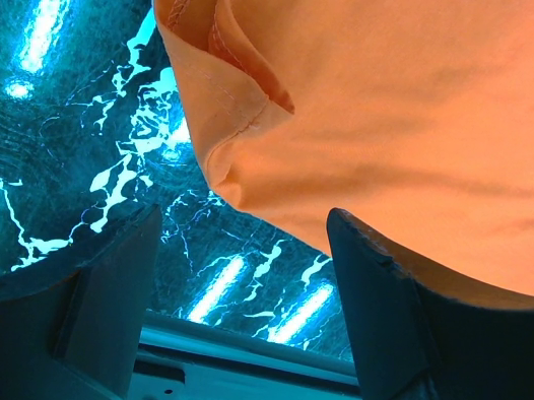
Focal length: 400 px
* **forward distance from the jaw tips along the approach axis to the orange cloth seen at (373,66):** 7.5 cm
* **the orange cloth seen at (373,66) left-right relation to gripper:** right
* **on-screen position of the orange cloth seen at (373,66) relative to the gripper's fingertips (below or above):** above
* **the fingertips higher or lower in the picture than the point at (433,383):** higher
